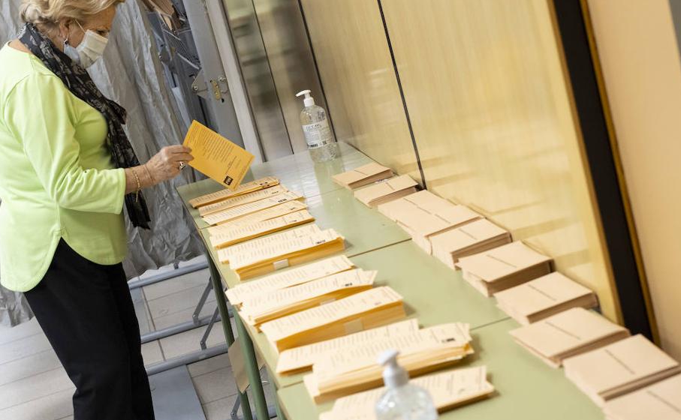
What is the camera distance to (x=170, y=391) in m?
3.93

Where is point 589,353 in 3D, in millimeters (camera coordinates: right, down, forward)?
(395, 228, 1437)

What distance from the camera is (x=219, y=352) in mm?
4227

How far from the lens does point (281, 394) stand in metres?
1.59

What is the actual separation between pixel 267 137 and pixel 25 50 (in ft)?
8.24

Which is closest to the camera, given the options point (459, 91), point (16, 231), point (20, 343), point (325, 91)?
point (459, 91)

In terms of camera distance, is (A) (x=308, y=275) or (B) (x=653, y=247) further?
(A) (x=308, y=275)

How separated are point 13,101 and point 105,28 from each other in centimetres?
39

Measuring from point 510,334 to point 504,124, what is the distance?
48 centimetres

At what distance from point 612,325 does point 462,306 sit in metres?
0.36

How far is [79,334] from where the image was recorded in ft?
8.49

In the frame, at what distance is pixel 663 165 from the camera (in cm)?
139

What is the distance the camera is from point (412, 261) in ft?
6.99

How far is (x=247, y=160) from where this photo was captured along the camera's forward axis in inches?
120

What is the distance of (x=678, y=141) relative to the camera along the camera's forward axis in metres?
1.32

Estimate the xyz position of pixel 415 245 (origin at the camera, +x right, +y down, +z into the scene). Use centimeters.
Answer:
(19, 9, 224)

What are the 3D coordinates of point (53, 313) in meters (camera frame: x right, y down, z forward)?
(-0.81, 0.29, 2.58)

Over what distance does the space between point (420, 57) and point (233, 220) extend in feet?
2.83

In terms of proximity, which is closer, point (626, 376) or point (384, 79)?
point (626, 376)

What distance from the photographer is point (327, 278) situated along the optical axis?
6.69 ft

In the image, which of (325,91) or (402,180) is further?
(325,91)

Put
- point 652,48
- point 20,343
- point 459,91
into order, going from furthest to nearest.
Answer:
point 20,343, point 459,91, point 652,48

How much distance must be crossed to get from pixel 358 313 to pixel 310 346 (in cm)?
12
